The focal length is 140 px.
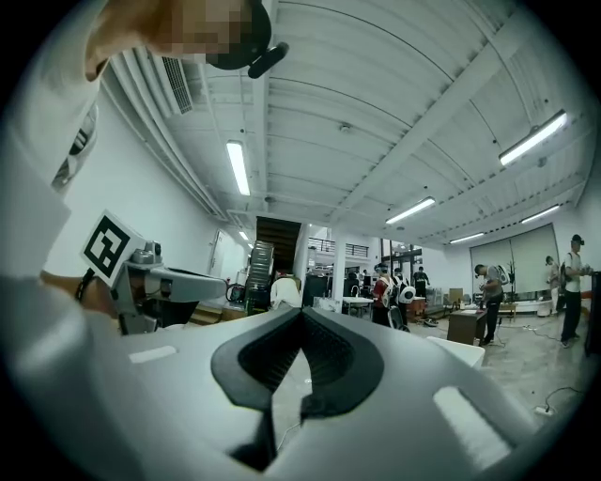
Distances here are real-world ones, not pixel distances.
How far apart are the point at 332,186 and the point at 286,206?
1.31 metres

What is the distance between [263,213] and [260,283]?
168.6 centimetres

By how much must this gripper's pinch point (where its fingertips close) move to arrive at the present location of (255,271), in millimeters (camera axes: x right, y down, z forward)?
(-1114, 787, 3111)

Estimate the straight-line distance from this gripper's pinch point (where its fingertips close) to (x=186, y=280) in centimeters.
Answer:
13.4

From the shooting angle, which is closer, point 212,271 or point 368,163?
point 368,163

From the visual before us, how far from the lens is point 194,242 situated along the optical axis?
9.587 ft

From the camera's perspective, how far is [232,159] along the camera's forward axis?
4.940 feet

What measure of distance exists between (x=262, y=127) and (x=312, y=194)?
1.72 metres

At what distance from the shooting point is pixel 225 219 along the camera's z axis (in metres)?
3.67

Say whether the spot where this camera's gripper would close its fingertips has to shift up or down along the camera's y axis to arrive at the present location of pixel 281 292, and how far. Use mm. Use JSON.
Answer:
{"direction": "down", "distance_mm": 776}

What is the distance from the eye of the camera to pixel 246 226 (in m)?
4.64

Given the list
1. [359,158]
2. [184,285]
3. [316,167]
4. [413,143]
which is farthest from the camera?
[316,167]

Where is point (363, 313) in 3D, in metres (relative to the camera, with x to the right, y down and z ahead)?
(1.785, 2.237, 3.631)

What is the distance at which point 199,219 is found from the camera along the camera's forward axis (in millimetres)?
3019

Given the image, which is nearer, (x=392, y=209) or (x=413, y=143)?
(x=413, y=143)

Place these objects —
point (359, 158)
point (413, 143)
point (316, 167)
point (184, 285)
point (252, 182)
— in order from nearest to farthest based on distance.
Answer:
point (184, 285), point (413, 143), point (359, 158), point (316, 167), point (252, 182)

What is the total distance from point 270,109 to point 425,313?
6.11 meters

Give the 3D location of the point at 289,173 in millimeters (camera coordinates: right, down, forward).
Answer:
(-218, -1060, 2224)

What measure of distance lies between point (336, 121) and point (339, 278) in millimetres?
3143

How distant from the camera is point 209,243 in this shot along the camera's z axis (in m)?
3.70

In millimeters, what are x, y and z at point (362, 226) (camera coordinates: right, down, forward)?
(1750, -291, 3906)

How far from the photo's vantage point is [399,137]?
128.0cm

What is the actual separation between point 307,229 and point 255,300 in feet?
7.24

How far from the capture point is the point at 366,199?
105.32 inches

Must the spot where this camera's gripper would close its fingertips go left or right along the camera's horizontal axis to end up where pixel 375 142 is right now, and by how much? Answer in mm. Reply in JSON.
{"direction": "right", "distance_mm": 905}

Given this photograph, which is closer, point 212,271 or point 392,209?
point 392,209

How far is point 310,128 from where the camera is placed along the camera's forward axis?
140.3cm
